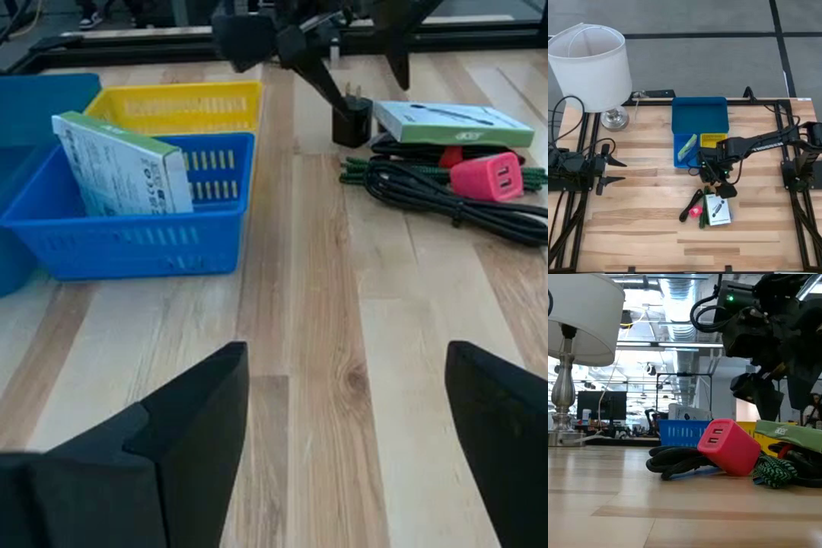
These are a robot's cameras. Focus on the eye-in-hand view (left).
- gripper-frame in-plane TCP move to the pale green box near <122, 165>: 13.1 cm left; 1.6 cm up
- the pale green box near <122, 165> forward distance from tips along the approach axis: 22.7 cm
